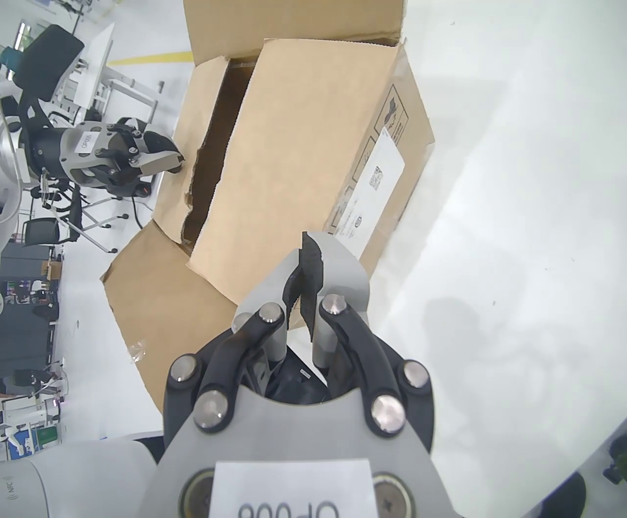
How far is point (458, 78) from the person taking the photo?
260 mm

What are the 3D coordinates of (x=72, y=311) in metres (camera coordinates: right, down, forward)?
(-3.319, 0.877, 3.185)

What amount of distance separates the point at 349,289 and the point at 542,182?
10.22 inches

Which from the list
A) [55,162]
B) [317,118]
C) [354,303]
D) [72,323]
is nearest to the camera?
[354,303]

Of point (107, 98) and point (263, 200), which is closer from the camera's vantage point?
point (263, 200)

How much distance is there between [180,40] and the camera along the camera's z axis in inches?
78.42

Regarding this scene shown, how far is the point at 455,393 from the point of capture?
0.248 metres

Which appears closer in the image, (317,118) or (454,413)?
(317,118)

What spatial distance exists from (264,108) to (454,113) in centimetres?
22.4

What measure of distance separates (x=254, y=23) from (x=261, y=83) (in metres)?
0.081

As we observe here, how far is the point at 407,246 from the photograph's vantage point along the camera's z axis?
0.291m

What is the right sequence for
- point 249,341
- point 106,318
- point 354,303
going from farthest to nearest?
point 106,318 > point 354,303 > point 249,341

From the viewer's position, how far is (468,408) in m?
0.239

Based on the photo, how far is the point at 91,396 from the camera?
2.609 meters

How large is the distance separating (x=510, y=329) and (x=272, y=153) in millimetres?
288

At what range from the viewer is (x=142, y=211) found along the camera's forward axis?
2178 millimetres

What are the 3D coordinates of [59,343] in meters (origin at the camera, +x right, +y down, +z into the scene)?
(-3.961, 1.509, 3.535)

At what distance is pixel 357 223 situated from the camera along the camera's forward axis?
0.673 ft

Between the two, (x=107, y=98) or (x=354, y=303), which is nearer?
(x=354, y=303)

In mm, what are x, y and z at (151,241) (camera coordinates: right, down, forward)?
(-220, -13, 333)

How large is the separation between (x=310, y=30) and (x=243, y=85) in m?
0.163

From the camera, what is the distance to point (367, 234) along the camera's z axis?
0.759ft

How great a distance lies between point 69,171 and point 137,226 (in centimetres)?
238.5
